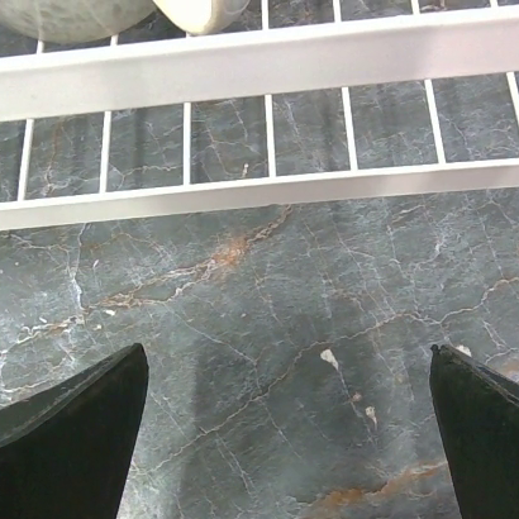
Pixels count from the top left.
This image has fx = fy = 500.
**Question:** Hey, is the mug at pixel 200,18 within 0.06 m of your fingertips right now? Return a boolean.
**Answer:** False

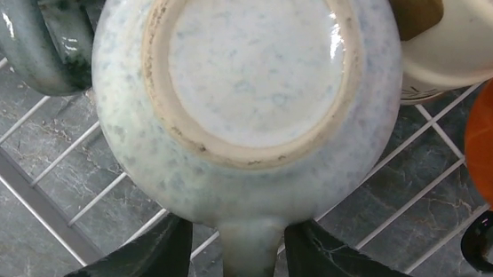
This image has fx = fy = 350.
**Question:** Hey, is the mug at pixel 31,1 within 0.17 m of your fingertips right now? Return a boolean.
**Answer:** True

